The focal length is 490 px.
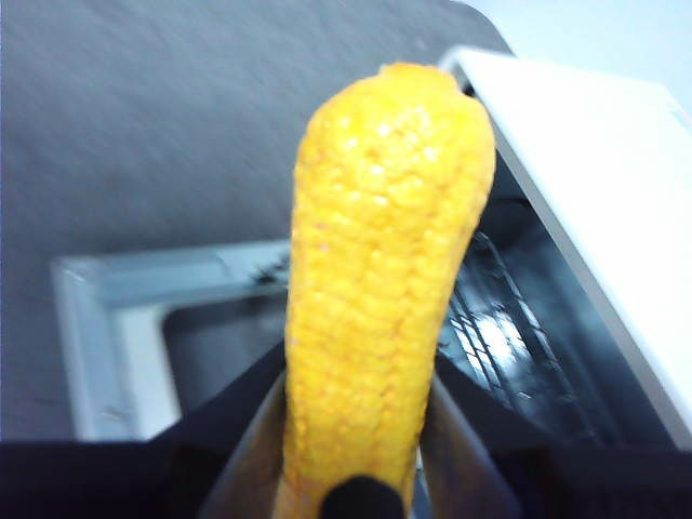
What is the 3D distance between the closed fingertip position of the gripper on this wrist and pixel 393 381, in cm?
4.3

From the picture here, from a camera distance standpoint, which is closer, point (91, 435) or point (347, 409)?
point (347, 409)

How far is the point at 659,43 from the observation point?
0.574 metres

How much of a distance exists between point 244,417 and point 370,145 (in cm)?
5.3

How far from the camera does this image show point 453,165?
8.2 cm

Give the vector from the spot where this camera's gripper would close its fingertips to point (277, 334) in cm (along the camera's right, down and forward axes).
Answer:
(-5.3, 2.7, 19.8)

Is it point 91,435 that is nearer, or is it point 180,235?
point 91,435

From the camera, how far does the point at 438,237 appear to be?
0.085m

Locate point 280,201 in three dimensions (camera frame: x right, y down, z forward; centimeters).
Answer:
(-6.0, -4.6, 39.7)

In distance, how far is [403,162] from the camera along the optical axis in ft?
0.261

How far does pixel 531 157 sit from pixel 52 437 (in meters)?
0.264

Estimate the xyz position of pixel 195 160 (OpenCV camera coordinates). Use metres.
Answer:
(-0.123, -0.075, 0.378)

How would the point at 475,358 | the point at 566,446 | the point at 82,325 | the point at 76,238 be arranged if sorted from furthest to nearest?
the point at 475,358 > the point at 76,238 > the point at 82,325 > the point at 566,446

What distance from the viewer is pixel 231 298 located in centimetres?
32.9

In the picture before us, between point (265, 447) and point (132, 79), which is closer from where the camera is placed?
point (265, 447)

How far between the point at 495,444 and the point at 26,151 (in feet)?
1.142

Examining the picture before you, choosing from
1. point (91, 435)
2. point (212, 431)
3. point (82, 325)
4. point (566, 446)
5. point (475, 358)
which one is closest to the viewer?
point (566, 446)

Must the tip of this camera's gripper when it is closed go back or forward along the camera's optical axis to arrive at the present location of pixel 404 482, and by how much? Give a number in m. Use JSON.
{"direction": "back", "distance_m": 0.031}

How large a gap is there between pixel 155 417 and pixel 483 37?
73.1cm

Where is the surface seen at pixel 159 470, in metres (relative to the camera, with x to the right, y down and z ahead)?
(-0.022, 0.024, 0.054)

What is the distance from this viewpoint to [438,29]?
27.81 inches

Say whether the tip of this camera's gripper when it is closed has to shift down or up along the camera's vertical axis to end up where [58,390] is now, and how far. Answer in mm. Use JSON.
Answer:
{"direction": "down", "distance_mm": 44}

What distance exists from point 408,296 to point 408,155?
2.5 centimetres

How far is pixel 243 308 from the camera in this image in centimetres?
33.0

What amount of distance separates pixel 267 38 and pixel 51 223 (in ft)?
1.004

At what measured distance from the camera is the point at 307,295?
89 mm

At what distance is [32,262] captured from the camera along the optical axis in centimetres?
28.3
